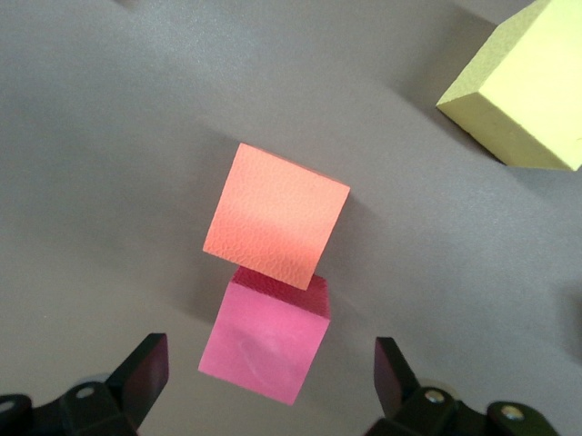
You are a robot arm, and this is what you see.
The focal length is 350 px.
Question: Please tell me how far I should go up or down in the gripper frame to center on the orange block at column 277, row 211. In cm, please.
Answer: Up: 6.6 centimetres.

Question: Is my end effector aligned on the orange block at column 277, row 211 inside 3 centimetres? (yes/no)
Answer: No.

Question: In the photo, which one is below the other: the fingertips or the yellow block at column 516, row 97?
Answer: The fingertips.

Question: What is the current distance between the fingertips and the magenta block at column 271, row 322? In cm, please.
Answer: Around 3.1 centimetres.

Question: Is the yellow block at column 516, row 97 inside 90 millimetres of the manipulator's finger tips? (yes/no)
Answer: No.

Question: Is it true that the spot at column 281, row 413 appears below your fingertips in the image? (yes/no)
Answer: Yes.

